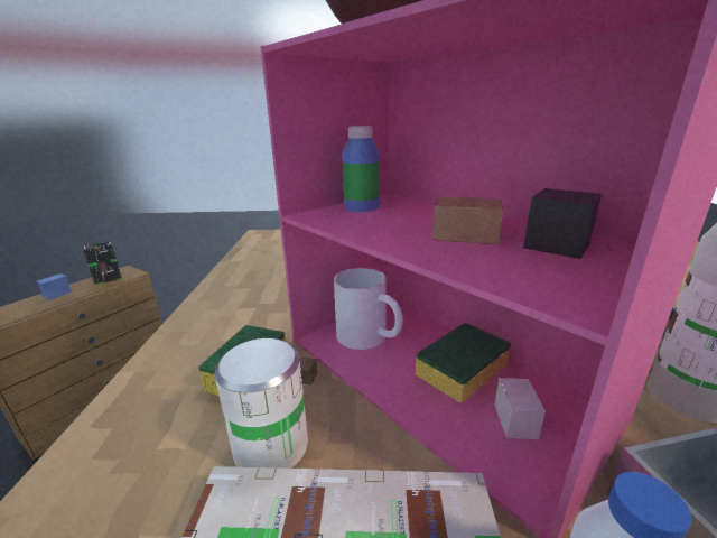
The camera's distance to the point at (316, 502) is greater than its distance to the point at (649, 222) by 4.3 inches.
Measured from the camera, the farther of the point at (661, 396) and the block at (561, 222) is the point at (661, 396).
Measured from the camera, the point at (291, 237) is 19.0 inches away.
Seen from the camera, the bottle at (361, 170) lies at a depth of 17.8 inches.
The estimated depth of the point at (704, 189) from the camera is 9.8 inches.
The range from the camera to the point at (286, 167) is 17.6 inches.
The depth of the point at (530, 337) is 18.0 inches.
The distance from the point at (661, 396) to the block at (561, 222) is 10.7 inches.
